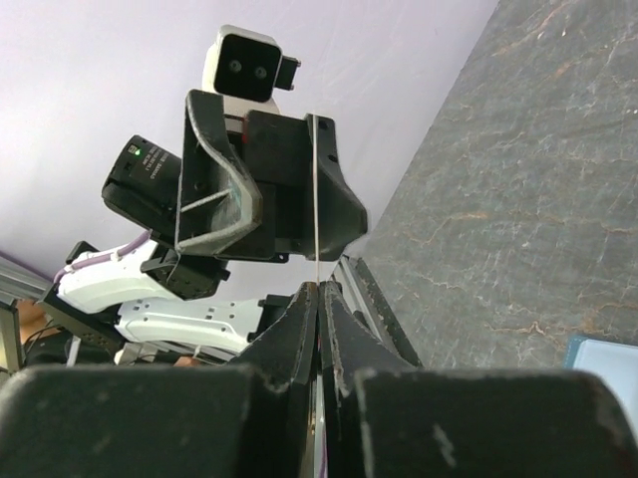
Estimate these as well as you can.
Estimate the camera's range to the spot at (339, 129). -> 30.3 inches
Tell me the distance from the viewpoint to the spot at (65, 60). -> 26.9 inches
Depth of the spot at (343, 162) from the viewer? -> 31.0 inches
